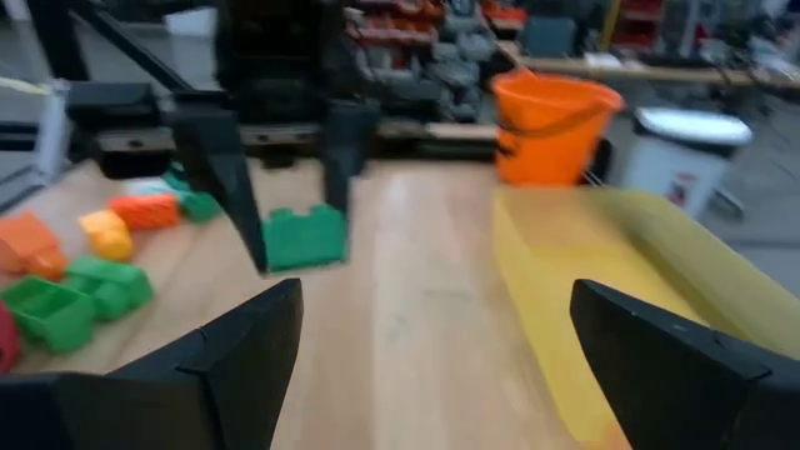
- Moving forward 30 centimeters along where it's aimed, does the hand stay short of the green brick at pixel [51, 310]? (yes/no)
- no
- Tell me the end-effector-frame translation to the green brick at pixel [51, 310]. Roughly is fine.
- Measured from the fingertips in the gripper's frame, the green brick at pixel [51, 310] lies 27 centimeters left, 11 centimeters down and 16 centimeters forward.
